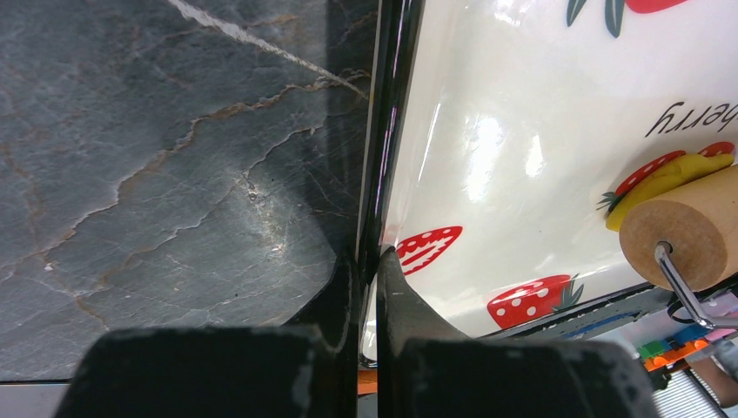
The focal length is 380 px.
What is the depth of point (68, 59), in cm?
7.0
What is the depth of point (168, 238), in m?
0.113
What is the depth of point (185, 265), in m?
0.125
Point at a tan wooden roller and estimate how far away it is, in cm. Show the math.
Position in the image: (687, 218)
Edges: (672, 189), (711, 286)
Apparent size = √((711 − 672)² + (286 − 189)²) = 105 px
True size ≈ 4.0 cm
Distance = focal length × true size ÷ apparent size = 380 × 4.0 ÷ 105 = 14.5 cm
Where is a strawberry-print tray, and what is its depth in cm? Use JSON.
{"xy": [573, 91], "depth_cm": 11.8}
